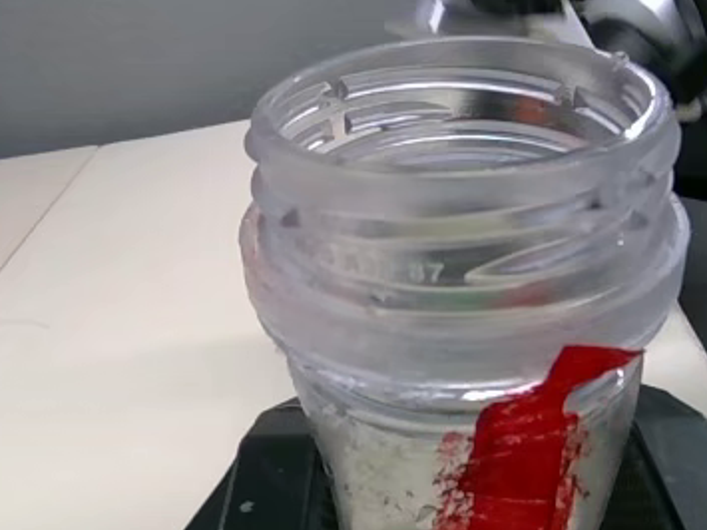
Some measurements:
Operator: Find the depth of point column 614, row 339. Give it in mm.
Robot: I'd say 61 millimetres.
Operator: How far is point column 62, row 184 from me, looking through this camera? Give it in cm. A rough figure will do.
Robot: It's 64 centimetres away.
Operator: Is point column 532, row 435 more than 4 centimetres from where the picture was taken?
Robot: yes
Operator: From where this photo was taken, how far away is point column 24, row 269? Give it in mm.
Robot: About 512 millimetres from the camera.
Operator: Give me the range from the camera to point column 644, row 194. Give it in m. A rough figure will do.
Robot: About 0.06 metres.
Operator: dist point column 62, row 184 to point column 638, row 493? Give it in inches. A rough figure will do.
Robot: Straight line: 25 inches.
